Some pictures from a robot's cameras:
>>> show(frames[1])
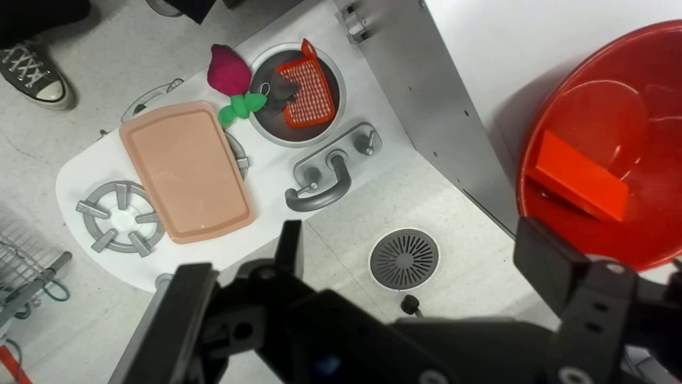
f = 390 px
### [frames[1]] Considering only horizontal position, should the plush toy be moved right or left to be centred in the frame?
Right

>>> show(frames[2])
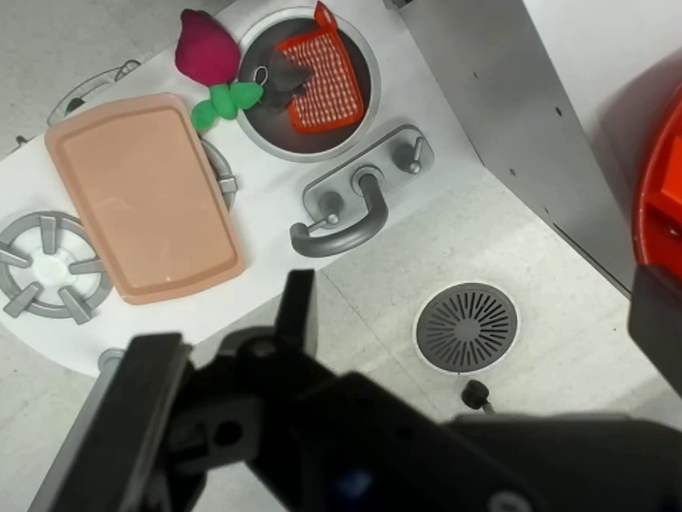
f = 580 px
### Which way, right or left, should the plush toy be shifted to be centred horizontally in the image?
Right

